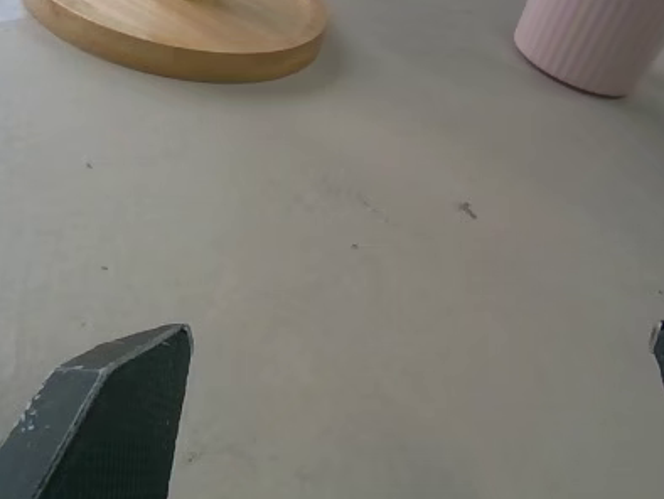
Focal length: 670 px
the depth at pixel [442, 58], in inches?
13 in
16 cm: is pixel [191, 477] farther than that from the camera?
no
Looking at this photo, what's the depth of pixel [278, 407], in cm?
15 cm
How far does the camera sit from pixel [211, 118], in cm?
23 cm
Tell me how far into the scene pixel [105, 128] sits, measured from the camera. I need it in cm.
21 cm
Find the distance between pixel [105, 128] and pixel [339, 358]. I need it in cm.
11 cm
